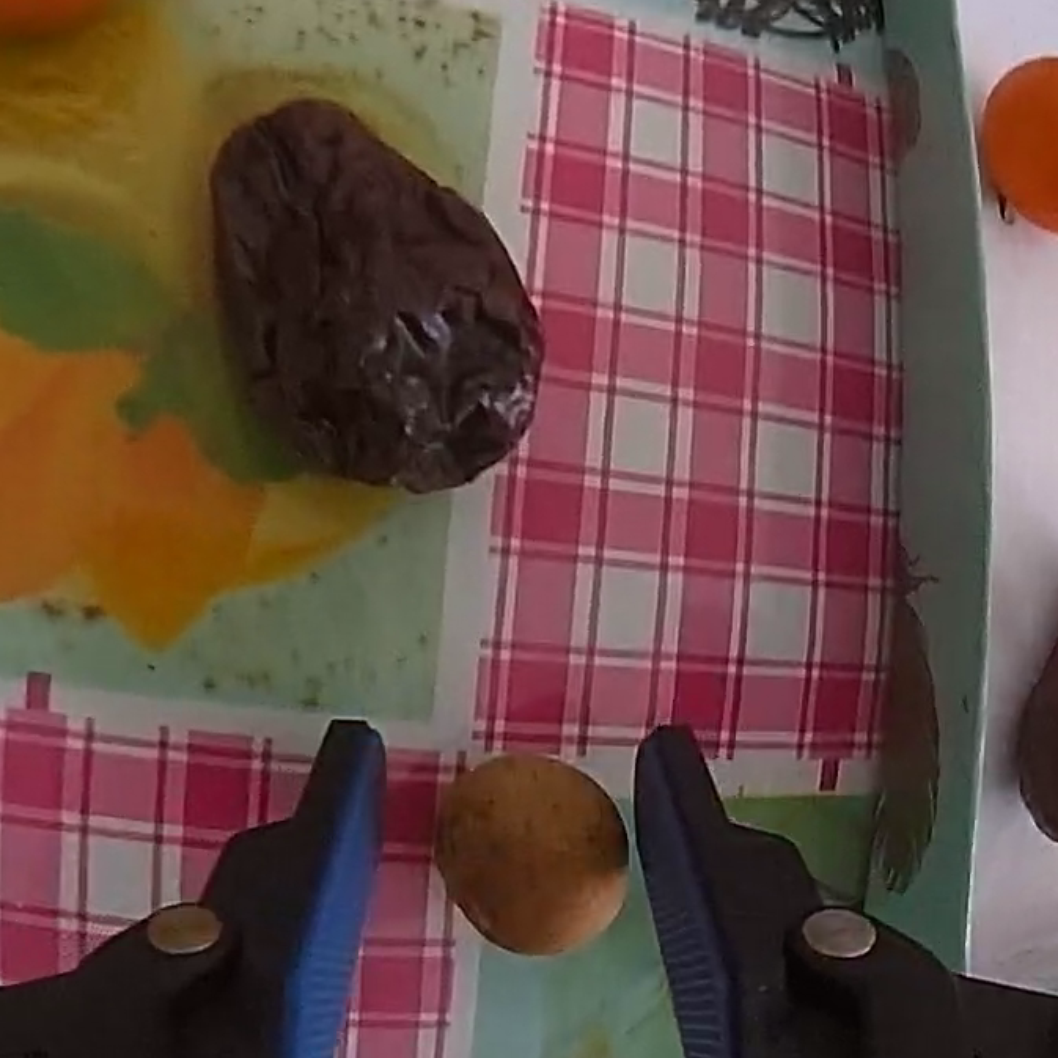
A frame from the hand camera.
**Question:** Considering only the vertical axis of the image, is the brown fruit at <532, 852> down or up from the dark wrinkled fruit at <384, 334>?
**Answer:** Down

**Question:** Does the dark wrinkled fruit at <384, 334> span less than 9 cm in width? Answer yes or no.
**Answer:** Yes

